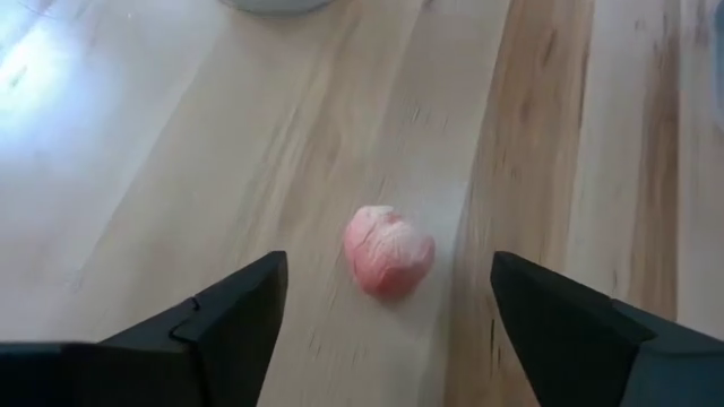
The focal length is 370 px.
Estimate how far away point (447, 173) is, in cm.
15.6
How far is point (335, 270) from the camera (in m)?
0.14
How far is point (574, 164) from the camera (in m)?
0.16
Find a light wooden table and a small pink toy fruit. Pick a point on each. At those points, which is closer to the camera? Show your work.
Light wooden table: at (171, 170), depth ≈ 15.4 cm
Small pink toy fruit: at (387, 251), depth ≈ 11.6 cm
Compare the depths: 11.6 < 15.4
Answer: small pink toy fruit
